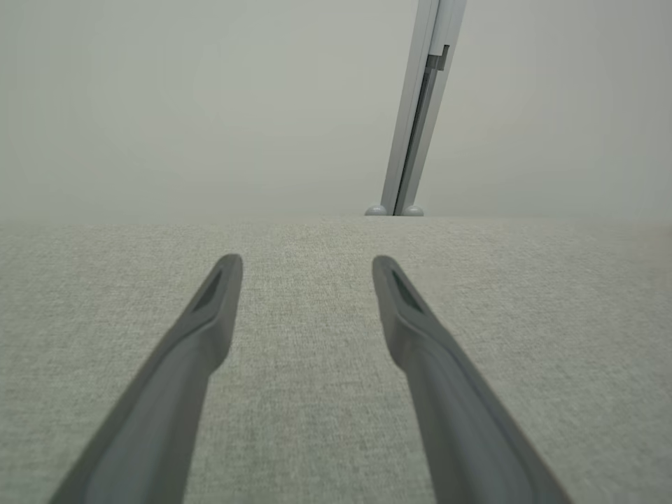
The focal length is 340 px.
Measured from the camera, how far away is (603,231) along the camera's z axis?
12.80 inches

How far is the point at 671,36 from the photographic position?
1.803ft

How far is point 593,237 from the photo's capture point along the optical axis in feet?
1.019

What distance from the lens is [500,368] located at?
16.4 cm

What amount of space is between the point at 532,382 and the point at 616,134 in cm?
69.9

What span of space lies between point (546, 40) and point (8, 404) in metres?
0.716

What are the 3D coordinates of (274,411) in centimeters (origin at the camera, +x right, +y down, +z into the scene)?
(-2.4, 6.2, 13.4)

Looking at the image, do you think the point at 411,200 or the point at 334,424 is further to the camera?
the point at 411,200

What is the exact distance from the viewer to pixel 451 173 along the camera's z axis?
628 mm

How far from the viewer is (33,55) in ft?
1.378

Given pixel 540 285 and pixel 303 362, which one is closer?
pixel 303 362

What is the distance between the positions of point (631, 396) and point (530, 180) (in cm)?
59.2

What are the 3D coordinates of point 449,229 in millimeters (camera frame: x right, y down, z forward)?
(97, -20, 301)

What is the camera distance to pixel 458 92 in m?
0.548

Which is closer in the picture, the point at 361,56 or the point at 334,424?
the point at 334,424

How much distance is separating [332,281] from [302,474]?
0.367 feet

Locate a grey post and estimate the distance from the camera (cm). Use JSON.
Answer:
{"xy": [413, 141], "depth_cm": 59.9}

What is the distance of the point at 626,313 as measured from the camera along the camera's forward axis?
8.27 inches
